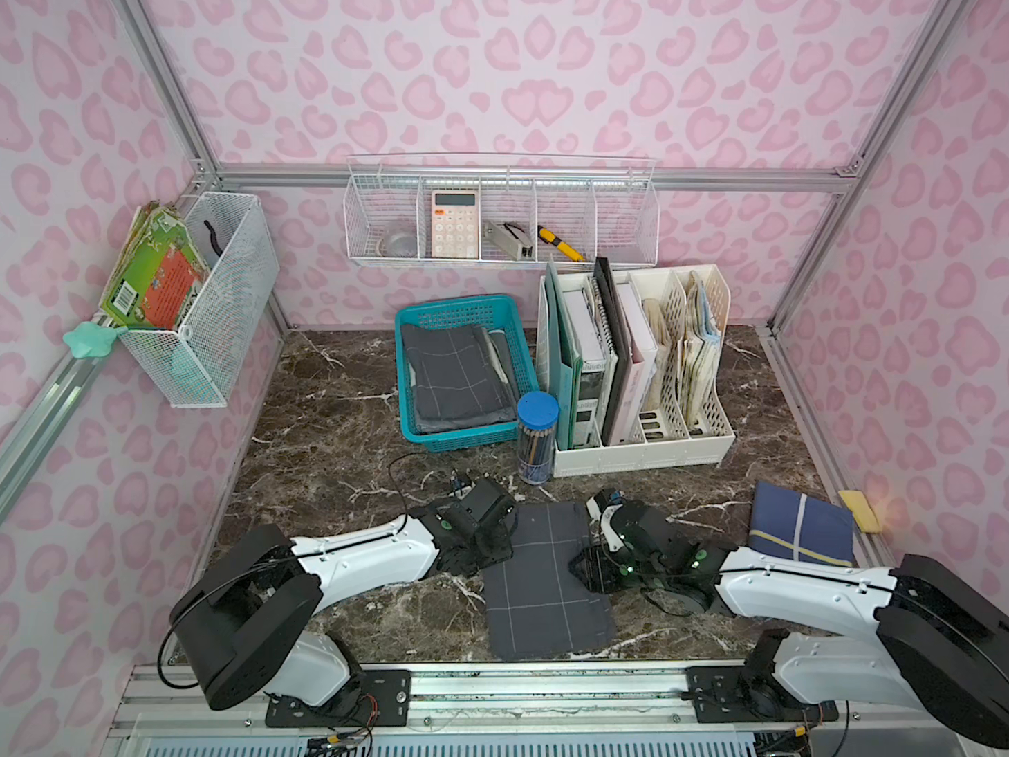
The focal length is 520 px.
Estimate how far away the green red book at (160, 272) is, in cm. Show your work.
True size ≈ 17.0 cm
Edges: (139, 327), (181, 217)
Apparent size = sqrt((181 - 139)^2 + (327 - 217)^2) = 118 px
Depth = focal length * true size / apparent size = 520 * 17.0 / 118 = 74.9 cm
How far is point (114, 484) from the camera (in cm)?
75.1
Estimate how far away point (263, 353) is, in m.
1.208
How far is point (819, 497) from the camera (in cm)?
94.4
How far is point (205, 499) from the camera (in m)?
0.969
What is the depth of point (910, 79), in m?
0.826
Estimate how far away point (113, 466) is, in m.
0.751
